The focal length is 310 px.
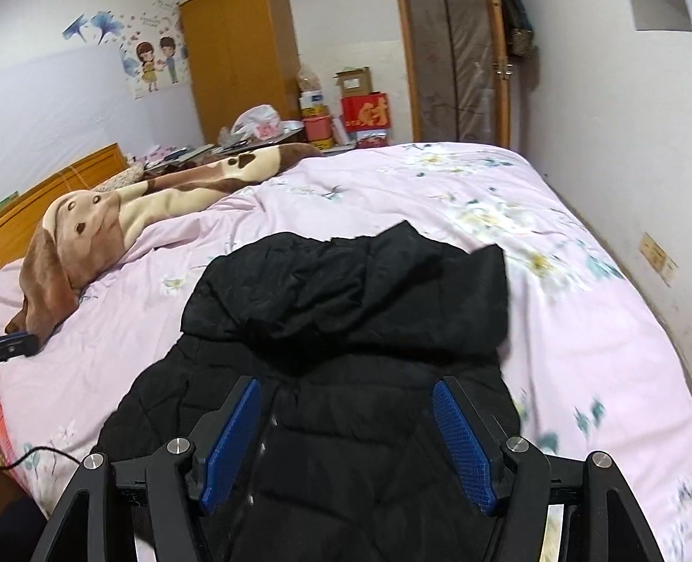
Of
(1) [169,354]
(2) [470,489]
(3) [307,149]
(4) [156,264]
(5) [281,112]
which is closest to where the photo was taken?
(2) [470,489]

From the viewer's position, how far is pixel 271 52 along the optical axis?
1879 millimetres

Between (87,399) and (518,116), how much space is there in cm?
320.0

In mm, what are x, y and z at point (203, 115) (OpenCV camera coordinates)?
(-1199, -1433, 2216)

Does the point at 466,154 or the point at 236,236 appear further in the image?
the point at 466,154

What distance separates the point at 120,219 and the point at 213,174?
1.316 ft

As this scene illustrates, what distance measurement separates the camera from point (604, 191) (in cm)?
113.5

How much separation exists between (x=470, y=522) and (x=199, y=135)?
2907 millimetres

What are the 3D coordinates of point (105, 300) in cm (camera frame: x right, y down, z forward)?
(-63.4, 4.0, 65.2)

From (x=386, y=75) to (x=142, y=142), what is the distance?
2.024 m

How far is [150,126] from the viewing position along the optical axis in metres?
1.728

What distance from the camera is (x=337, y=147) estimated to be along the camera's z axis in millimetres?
2542

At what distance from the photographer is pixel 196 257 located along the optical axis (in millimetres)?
715

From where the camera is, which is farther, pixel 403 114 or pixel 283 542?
pixel 403 114

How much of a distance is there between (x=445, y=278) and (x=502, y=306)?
86 mm

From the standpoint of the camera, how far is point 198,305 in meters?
0.479

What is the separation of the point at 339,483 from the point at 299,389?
12.3 centimetres

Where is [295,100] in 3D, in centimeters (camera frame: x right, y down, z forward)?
(-41.8, -150.7, 228.4)

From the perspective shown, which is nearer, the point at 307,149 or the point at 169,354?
the point at 169,354

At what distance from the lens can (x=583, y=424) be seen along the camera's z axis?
23.0 centimetres

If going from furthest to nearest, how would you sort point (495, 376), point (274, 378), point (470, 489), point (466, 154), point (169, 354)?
point (466, 154) → point (169, 354) → point (274, 378) → point (495, 376) → point (470, 489)

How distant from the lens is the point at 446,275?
16.07 inches

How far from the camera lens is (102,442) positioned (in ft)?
0.867
